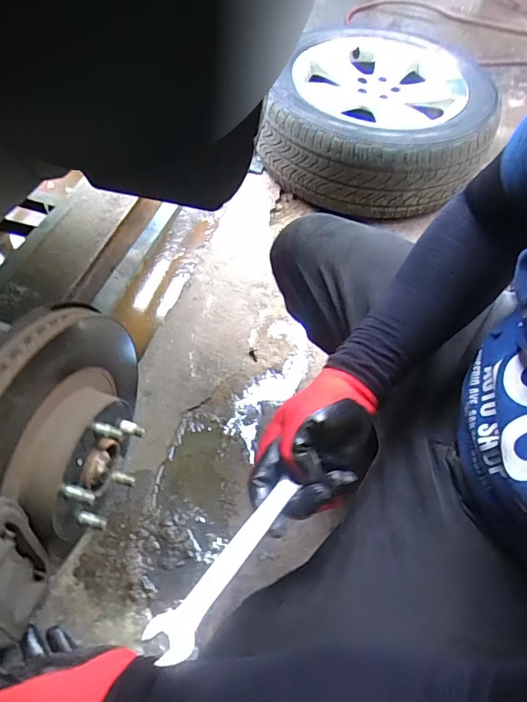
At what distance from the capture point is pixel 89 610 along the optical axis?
67.1 centimetres

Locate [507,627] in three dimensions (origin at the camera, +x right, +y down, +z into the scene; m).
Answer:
(0.209, 0.236, 0.385)

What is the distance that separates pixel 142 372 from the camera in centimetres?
89.1

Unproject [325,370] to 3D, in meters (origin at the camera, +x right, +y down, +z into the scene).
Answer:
(0.059, 0.018, 0.433)

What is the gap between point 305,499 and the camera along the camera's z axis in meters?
0.372

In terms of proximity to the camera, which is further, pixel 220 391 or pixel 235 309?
pixel 235 309

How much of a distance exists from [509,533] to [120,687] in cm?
36.2

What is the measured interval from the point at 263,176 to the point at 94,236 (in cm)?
52.6

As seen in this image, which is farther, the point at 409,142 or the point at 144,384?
the point at 409,142

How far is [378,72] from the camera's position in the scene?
52.31 inches

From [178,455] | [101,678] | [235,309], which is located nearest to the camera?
[101,678]

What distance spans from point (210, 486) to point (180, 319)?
0.376m

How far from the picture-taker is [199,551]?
73.1cm

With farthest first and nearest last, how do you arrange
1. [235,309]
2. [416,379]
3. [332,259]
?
[235,309] → [332,259] → [416,379]

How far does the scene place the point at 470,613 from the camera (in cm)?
39.3

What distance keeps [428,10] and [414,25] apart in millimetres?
166

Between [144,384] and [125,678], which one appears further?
[144,384]

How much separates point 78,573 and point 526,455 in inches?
25.86

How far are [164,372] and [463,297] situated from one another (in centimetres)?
61.6

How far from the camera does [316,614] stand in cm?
38.4

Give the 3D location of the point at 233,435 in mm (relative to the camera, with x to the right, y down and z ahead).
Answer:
(-57, 159, 847)

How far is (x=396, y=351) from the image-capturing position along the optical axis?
428 millimetres

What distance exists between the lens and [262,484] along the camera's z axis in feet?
1.253
